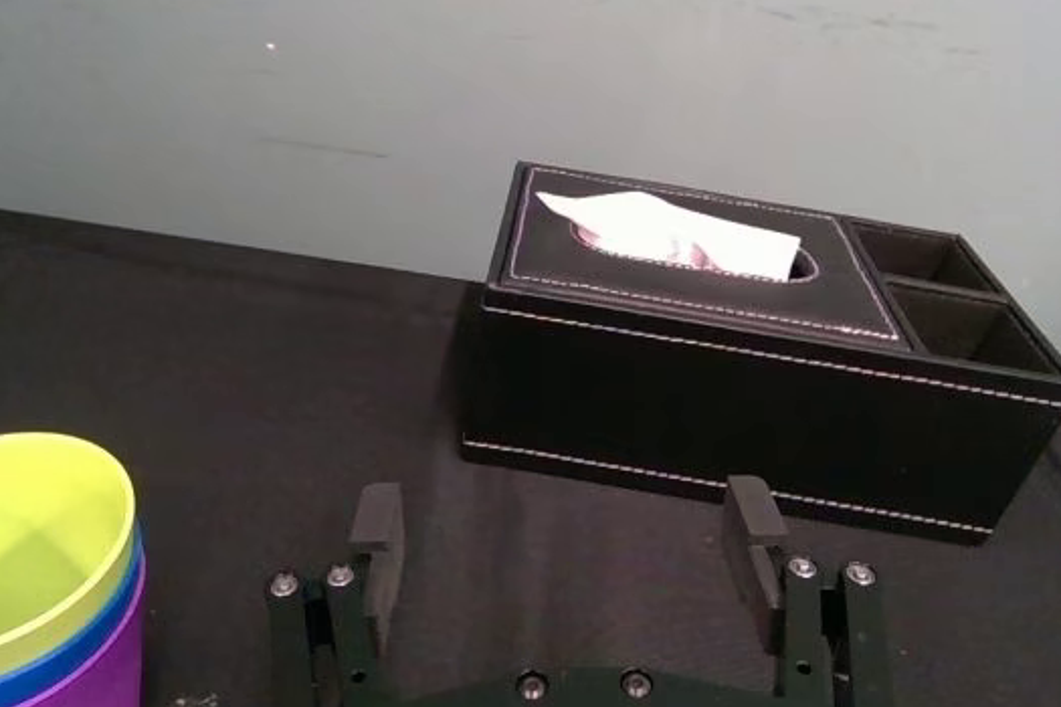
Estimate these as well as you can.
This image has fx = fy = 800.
length the white tissue please
Report lengths in millimetres. Digits only. -> 111
